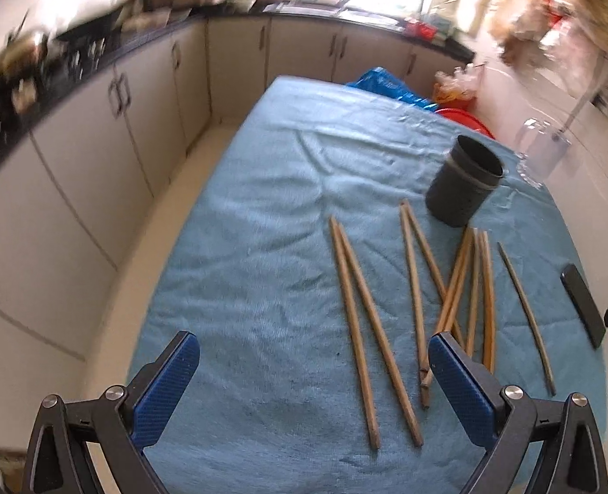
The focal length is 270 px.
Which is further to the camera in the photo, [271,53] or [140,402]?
[271,53]

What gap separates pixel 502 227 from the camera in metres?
0.347

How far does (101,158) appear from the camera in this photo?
0.699 meters

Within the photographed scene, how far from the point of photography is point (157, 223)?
112.5cm

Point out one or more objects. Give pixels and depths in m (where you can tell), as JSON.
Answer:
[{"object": "dark cylindrical holder", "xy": [465, 187], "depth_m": 0.275}, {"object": "glass mug", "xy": [542, 155]}, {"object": "phone", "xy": [584, 305]}, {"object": "blue tablecloth", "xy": [250, 270], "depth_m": 0.253}]

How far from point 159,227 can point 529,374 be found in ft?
4.319

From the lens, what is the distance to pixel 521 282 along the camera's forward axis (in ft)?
0.957

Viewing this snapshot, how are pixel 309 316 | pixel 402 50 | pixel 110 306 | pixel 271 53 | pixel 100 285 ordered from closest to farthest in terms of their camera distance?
pixel 309 316, pixel 100 285, pixel 110 306, pixel 402 50, pixel 271 53

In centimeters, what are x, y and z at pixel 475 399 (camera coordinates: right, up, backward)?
(5.4, -4.8, -6.3)

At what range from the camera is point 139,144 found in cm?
90.7

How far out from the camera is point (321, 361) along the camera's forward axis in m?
0.213

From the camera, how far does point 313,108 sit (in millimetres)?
448

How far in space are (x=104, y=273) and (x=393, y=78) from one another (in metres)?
1.289

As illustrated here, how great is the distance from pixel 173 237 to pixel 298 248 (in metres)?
0.997

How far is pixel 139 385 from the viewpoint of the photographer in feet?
0.227

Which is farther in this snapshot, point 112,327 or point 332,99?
point 112,327

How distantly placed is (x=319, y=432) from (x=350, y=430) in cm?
2.5

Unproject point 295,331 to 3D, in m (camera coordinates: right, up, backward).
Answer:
(-0.007, -0.072, -0.226)
